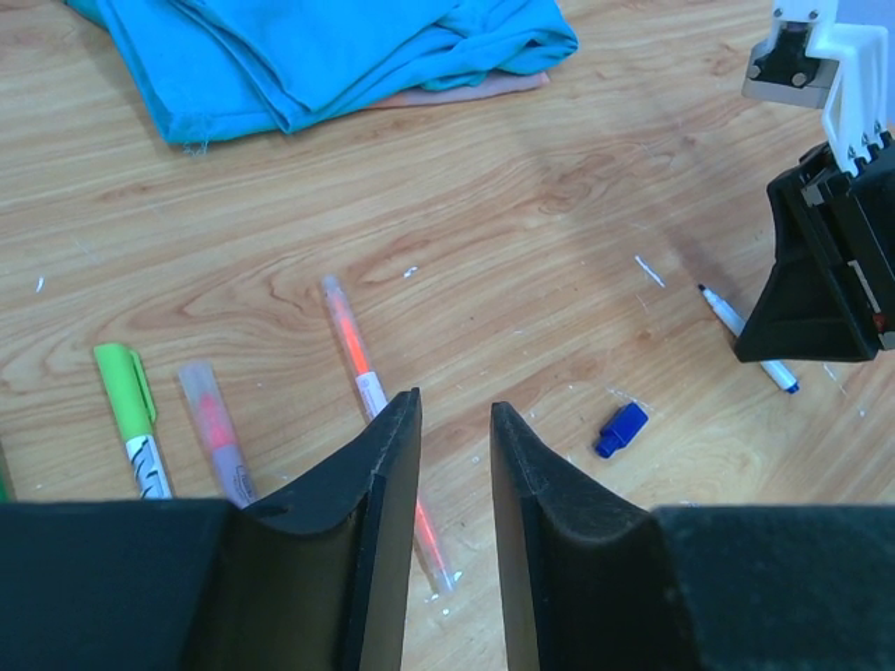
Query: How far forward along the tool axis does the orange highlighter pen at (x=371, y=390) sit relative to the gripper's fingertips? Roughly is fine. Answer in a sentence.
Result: The approach depth from the fingertips to the orange highlighter pen at (x=371, y=390) is about 61 mm.
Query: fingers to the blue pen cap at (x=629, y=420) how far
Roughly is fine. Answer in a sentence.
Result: The blue pen cap at (x=629, y=420) is located 164 mm from the end effector's fingertips.
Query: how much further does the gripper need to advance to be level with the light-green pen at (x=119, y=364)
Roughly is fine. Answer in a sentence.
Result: In the pointing direction, the distance still to close between the jaws and the light-green pen at (x=119, y=364) is 49 mm.
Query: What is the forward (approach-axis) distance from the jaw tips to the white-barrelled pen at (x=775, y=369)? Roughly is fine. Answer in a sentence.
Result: To be level with the white-barrelled pen at (x=775, y=369), the gripper must still advance 126 mm.
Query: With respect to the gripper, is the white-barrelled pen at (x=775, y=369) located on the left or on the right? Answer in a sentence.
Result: For alignment with the white-barrelled pen at (x=775, y=369), the direction of travel is right.
